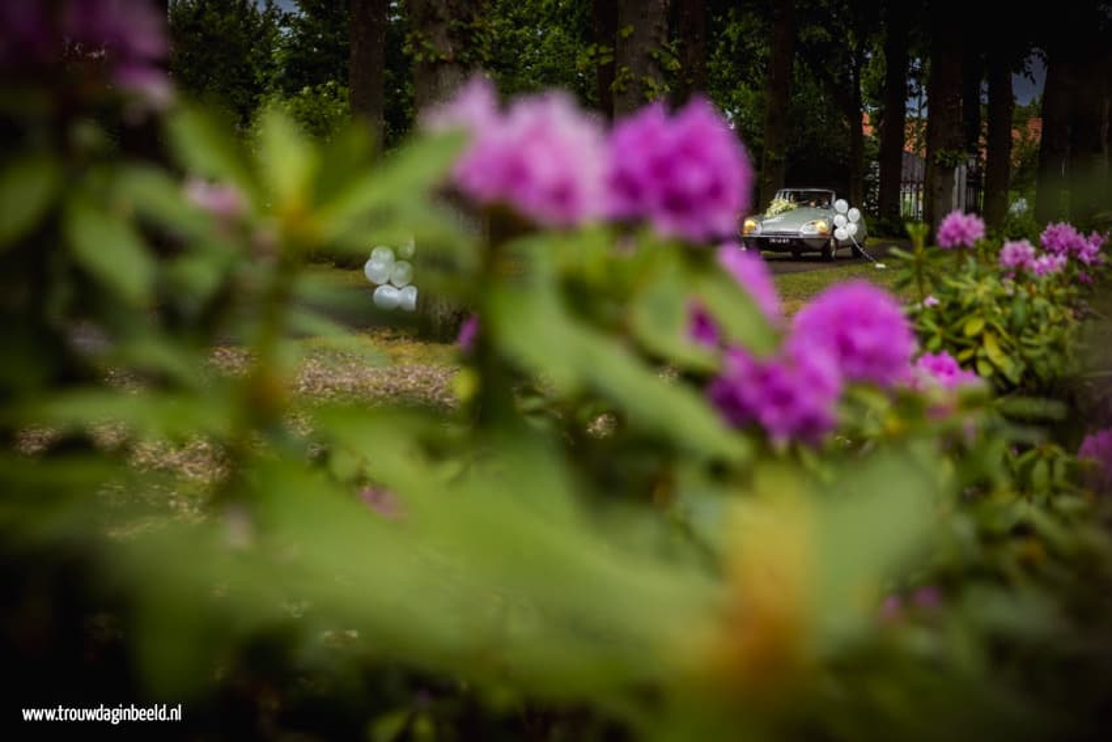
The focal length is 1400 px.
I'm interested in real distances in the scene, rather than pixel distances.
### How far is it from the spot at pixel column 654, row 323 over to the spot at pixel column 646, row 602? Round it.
21 centimeters

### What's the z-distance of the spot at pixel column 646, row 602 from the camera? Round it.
90 centimeters

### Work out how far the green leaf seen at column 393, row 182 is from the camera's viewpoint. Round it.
99 centimeters

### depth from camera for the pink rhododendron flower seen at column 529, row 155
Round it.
101 centimeters

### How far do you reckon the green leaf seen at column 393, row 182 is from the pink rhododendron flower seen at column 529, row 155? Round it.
10 centimeters

